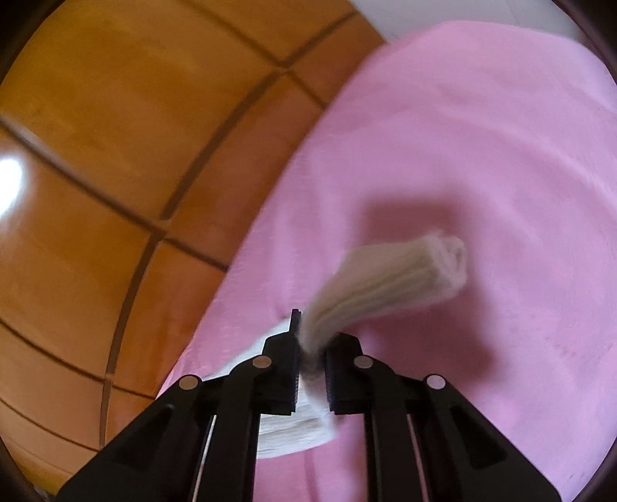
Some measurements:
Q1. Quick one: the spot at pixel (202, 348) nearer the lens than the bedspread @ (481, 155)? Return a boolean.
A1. false

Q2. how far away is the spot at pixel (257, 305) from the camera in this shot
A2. 27.3 centimeters

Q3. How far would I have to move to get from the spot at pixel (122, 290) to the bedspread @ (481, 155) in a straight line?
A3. 53.8 centimeters

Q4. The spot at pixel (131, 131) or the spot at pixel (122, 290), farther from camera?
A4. the spot at pixel (122, 290)

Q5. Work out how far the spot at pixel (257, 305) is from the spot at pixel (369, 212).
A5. 16.3 centimeters

